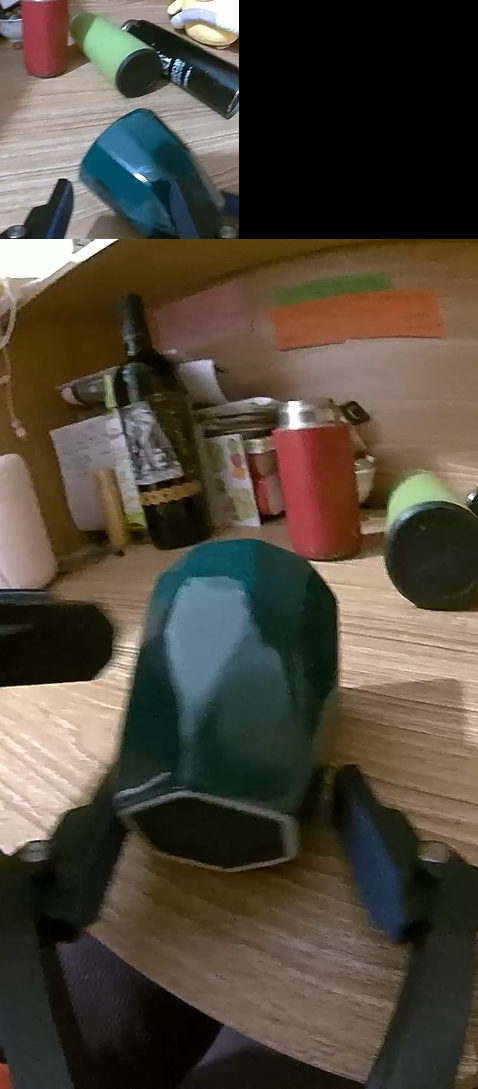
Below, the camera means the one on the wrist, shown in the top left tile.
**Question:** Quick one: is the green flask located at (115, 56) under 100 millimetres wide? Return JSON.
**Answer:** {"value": true}

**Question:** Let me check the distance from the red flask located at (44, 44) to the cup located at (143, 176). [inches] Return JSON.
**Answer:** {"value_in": 8.7}

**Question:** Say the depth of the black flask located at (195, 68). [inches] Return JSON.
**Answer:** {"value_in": 11.4}

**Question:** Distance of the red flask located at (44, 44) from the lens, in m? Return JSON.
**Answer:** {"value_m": 0.283}

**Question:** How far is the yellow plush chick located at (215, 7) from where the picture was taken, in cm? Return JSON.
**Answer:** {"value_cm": 40.5}

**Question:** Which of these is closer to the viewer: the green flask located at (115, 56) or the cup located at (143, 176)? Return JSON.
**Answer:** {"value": "cup"}

